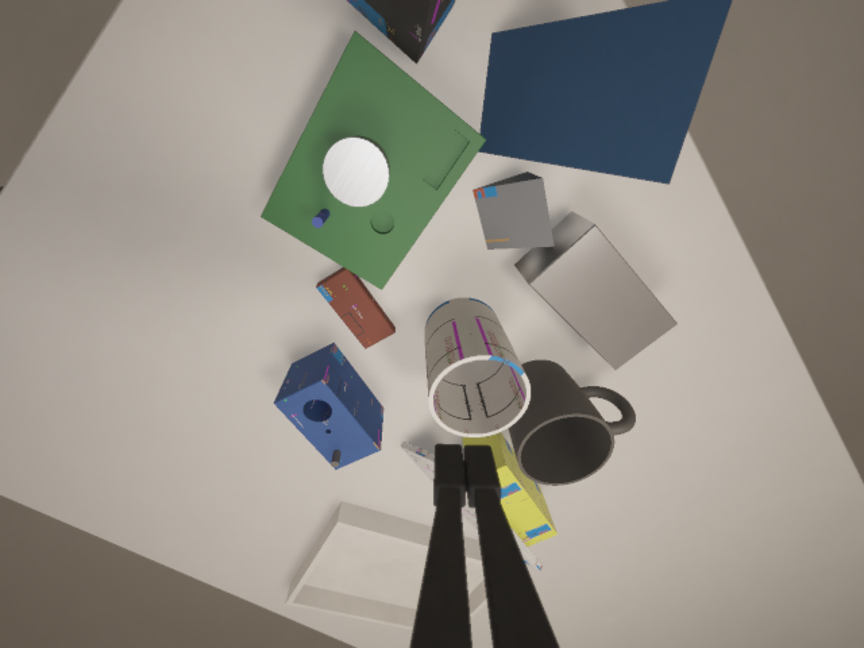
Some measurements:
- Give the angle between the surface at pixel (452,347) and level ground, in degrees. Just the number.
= 90
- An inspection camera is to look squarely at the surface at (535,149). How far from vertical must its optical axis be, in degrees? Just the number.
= 61
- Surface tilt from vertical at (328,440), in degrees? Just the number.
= 90
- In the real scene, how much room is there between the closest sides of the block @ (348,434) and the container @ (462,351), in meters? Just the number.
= 0.063
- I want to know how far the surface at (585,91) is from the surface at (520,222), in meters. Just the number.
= 0.086
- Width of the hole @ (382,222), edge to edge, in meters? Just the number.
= 0.015
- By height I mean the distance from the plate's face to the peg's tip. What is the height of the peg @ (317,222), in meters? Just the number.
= 0.024
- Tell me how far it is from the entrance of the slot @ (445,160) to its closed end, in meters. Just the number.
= 0.003
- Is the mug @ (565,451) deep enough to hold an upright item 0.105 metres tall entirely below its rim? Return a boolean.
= false
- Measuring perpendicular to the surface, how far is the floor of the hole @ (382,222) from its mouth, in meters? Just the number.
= 0.005
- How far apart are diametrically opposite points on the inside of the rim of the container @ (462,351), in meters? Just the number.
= 0.058
